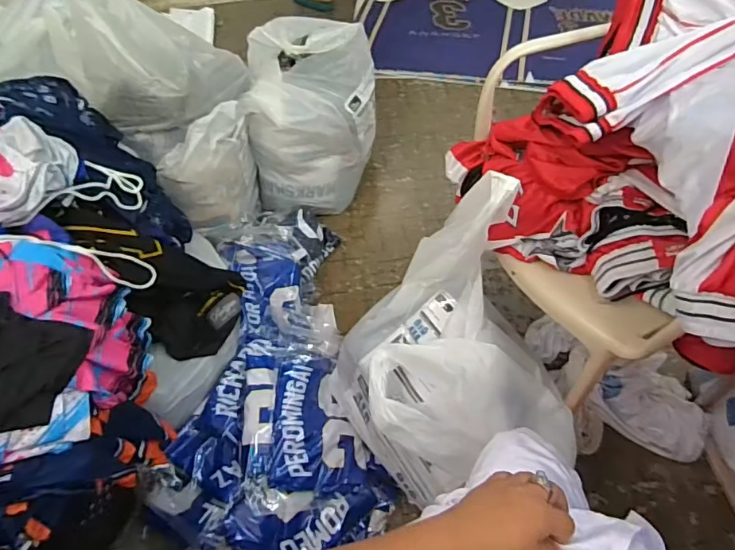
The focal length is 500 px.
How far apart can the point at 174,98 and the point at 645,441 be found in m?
1.278

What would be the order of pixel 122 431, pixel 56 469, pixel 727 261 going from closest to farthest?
pixel 727 261
pixel 56 469
pixel 122 431

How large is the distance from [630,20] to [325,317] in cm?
90.9

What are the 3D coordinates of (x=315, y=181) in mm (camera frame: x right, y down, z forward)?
(-150, -270, 1438)

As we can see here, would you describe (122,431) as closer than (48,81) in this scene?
Yes

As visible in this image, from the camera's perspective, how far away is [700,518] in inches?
39.41

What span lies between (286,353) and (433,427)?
0.434m

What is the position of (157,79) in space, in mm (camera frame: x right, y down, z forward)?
(-460, -430, 1093)

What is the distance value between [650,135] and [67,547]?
1289 mm

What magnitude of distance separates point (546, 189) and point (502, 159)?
10.2 cm

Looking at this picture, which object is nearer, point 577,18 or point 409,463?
point 409,463

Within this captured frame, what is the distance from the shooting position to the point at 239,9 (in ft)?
7.588

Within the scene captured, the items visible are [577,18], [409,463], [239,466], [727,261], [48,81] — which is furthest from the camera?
[577,18]

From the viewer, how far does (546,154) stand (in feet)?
2.798

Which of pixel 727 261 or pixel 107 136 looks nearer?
pixel 727 261

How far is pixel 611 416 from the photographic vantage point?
1.093 metres

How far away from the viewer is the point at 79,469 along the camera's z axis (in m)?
0.703

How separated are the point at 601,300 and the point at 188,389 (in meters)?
0.836

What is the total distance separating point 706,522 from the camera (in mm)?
997

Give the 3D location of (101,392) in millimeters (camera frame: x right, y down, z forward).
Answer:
(-389, 171, 728)

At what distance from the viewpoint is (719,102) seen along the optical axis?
62.3 centimetres

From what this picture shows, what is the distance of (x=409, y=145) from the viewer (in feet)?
5.699

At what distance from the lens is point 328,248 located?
1467 millimetres
